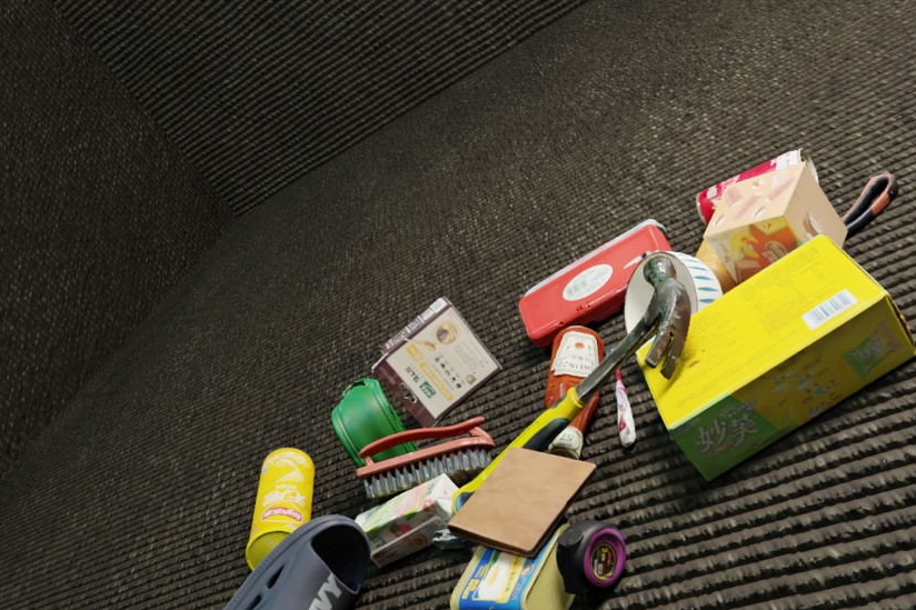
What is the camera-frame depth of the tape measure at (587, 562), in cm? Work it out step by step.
Edges: (584, 520), (584, 595)
Real span across the line of sight ≈ 6.2 cm
Span in pixels = 595 - 520 = 75 px
Focal length ≈ 1020 px
Distance = focal length × real span / span in pixels = 1020 × 6.2 / 75 = 84.3 cm
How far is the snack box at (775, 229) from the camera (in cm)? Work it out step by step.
Edges: (706, 243), (829, 200)
Real span across the line of sight ≈ 12.8 cm
Span in pixels = √((829 - 706)² + (243 - 200)²) = 130 px
Distance = focal length × real span / span in pixels = 1020 × 12.8 / 130 = 100.4 cm
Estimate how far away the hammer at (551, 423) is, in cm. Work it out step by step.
Edges: (663, 252), (454, 511)
Real span across the line of sight ≈ 31.4 cm
Span in pixels = √((663 - 454)² + (511 - 252)²) = 333 px
Distance = focal length × real span / span in pixels = 1020 × 31.4 / 333 = 96.2 cm
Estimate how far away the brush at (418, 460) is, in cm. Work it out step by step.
Edges: (356, 475), (490, 435)
Real span across the line of sight ≈ 15.1 cm
Span in pixels = √((490 - 356)² + (475 - 435)²) = 140 px
Distance = focal length × real span / span in pixels = 1020 × 15.1 / 140 = 110.0 cm
